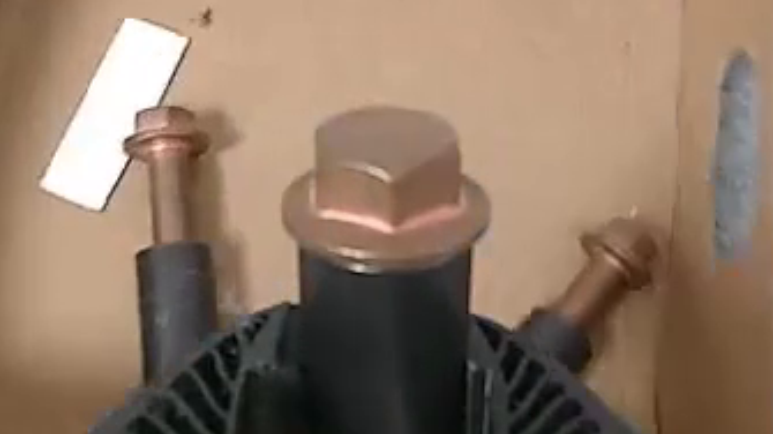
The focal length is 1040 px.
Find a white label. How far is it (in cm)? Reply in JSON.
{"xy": [116, 144], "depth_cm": 26.4}
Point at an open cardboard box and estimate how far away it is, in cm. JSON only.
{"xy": [725, 144], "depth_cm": 27.9}
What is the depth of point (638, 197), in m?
0.27
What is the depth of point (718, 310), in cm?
22.3
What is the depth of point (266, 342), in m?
0.12
